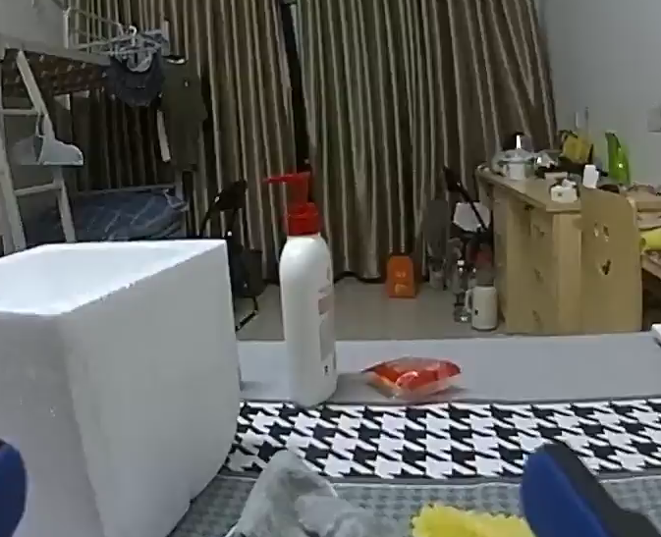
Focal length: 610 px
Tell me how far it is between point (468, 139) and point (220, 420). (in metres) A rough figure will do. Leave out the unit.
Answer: 3.70
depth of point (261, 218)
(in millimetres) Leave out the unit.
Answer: 4115
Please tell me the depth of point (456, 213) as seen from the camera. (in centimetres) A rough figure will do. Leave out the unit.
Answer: 336
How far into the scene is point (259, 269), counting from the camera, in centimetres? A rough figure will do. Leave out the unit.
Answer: 382
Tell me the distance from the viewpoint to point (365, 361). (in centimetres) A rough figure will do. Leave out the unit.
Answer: 62
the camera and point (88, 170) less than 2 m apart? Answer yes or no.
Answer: No
